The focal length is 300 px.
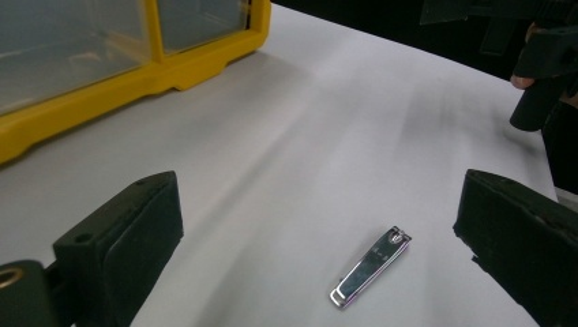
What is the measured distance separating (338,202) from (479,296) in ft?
0.292

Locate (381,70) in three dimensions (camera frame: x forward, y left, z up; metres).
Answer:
(0.356, -0.113, 0.112)

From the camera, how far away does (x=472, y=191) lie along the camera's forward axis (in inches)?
3.31

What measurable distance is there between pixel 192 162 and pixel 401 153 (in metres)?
0.160

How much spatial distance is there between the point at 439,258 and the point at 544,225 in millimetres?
116

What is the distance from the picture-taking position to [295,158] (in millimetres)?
212

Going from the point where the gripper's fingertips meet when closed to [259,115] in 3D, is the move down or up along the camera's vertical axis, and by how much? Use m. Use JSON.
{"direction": "up", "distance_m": 0.046}

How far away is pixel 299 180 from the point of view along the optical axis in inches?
7.73

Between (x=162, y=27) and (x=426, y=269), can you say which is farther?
(x=162, y=27)

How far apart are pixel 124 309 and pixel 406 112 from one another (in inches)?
11.13

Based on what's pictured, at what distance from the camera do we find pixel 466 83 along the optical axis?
35.9 cm

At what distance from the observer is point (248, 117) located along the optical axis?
238mm

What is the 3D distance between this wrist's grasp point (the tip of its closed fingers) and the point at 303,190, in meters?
0.079

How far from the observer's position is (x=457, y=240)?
0.590 ft

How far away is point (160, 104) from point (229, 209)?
0.377ft

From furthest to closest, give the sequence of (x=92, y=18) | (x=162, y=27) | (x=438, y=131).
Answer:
(x=438, y=131) → (x=162, y=27) → (x=92, y=18)

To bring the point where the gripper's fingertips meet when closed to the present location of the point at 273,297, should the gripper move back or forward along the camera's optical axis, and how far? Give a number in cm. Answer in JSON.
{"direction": "forward", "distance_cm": 2.4}

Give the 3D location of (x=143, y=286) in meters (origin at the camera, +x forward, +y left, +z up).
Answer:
(0.071, 0.035, -0.030)

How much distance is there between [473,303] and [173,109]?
0.230m

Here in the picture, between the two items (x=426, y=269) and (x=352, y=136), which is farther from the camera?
(x=352, y=136)

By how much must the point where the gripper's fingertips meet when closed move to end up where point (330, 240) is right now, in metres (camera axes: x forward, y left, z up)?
(0.053, -0.013, -0.037)

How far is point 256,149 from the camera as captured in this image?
0.696 feet

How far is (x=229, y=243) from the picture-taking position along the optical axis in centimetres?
15.3

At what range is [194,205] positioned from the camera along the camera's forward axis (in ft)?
0.547

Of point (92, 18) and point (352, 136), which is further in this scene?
point (352, 136)

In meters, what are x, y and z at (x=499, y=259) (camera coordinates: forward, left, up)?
(0.076, -0.055, -0.025)

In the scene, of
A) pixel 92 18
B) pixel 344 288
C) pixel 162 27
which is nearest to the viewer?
pixel 344 288
